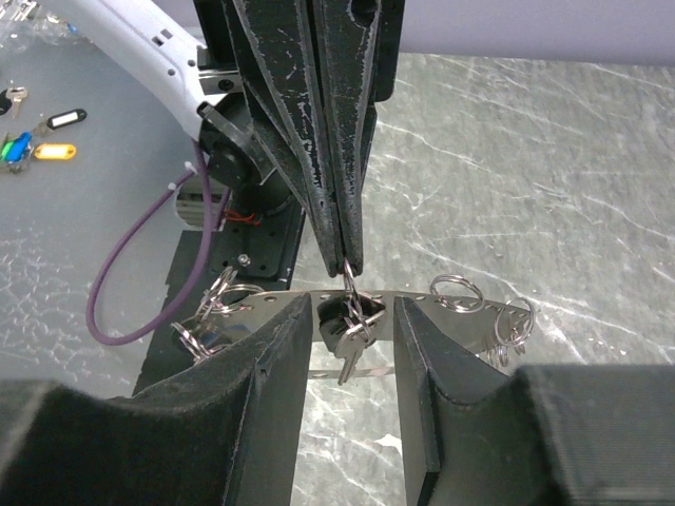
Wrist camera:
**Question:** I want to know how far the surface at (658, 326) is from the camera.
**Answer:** 41.1 centimetres.

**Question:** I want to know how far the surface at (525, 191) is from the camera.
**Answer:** 49.9 centimetres.

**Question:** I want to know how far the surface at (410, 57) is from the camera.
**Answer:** 62.3 centimetres.

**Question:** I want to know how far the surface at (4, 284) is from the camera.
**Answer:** 50.0 centimetres.

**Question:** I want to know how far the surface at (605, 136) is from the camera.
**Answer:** 52.7 centimetres.

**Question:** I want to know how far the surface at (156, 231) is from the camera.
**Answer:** 51.3 centimetres.

